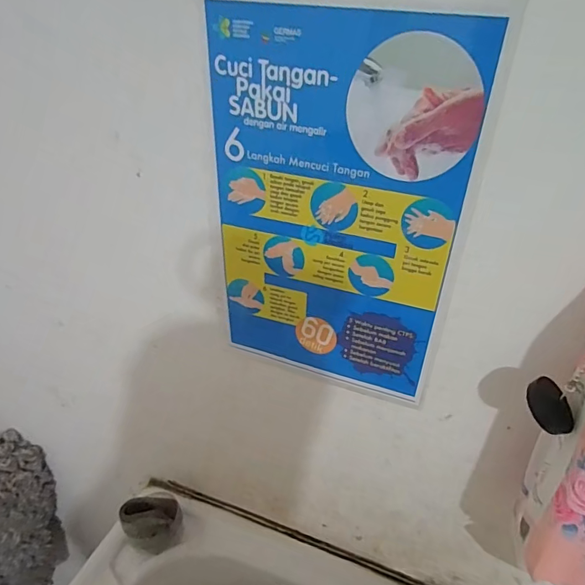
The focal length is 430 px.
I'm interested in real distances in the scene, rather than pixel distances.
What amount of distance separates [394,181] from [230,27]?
0.486ft

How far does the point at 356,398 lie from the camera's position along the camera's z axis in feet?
1.366

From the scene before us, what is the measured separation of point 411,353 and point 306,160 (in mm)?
180

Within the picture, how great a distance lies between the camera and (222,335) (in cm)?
44.7

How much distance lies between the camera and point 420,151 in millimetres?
287

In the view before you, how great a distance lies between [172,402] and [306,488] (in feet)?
0.658

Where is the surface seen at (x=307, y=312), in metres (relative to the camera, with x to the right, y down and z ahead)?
(0.015, 0.018, 0.388)

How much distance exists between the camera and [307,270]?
366 millimetres

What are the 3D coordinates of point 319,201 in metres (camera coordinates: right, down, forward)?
(0.021, -0.069, 0.331)

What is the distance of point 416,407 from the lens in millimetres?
388

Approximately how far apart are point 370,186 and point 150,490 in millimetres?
566

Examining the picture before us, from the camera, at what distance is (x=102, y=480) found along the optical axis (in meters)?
0.736

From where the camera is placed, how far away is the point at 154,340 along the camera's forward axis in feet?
1.599

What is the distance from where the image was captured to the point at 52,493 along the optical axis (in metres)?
0.820

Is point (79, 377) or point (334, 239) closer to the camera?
point (334, 239)

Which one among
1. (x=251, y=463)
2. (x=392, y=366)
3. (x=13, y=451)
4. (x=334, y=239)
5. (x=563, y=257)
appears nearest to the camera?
(x=563, y=257)

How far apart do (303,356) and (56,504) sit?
762 millimetres

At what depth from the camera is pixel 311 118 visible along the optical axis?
305 millimetres

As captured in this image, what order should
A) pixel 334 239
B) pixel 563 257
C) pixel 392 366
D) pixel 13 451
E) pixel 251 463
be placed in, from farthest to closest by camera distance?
1. pixel 13 451
2. pixel 251 463
3. pixel 392 366
4. pixel 334 239
5. pixel 563 257

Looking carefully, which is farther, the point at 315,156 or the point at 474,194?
the point at 315,156

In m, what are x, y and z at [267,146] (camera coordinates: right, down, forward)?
(-0.018, -0.107, 0.327)

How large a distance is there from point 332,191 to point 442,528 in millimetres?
388

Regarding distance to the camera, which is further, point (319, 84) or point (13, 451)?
point (13, 451)
